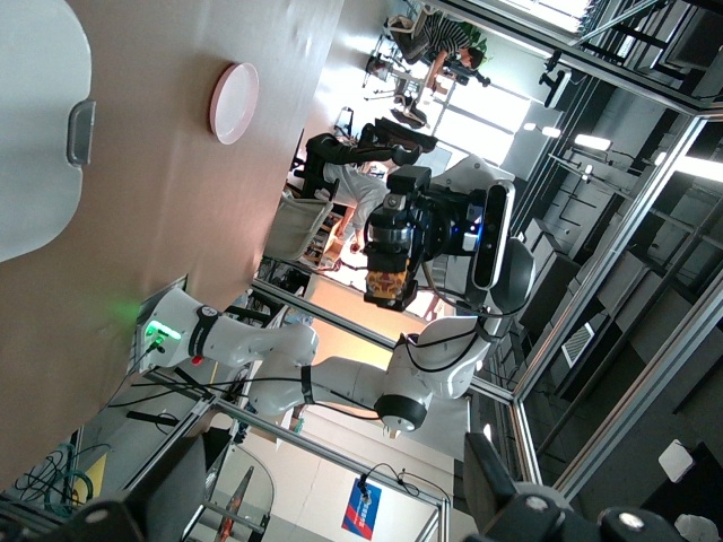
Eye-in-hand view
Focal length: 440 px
(1) How far ahead along the tool axis is the switch seen at <386, 277> from the TCP?
(A) 29.9 cm
(B) 103.0 cm
(C) 16.1 cm
(D) 55.5 cm
Solution: A
(2) State the up/down offset of the switch seen at <386, 277> from the gripper's pointing line in the tool frame.
(A) 3.5 cm up
(B) 3.5 cm down
Solution: A
(3) Is the switch seen at <386, 277> sitting left or right of the fingertips?
(A) left
(B) right
Solution: B
